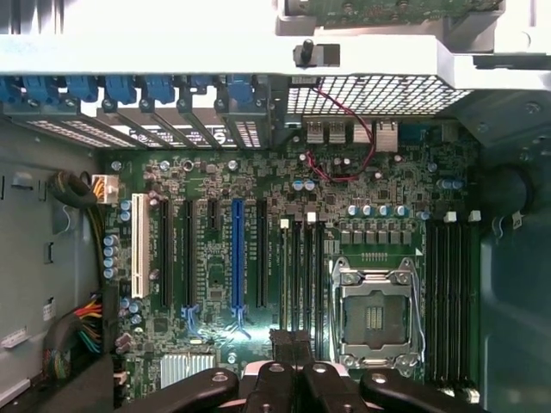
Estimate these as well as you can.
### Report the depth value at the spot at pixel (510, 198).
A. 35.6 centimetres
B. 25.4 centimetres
B

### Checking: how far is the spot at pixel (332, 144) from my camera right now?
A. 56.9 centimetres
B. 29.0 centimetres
B

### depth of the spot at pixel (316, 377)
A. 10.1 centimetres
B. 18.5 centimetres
A

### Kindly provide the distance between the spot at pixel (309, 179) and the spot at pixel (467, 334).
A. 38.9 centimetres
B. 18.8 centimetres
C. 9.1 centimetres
B

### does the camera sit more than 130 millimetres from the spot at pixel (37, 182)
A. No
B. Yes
B

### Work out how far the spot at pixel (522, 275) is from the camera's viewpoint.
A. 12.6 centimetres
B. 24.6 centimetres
B

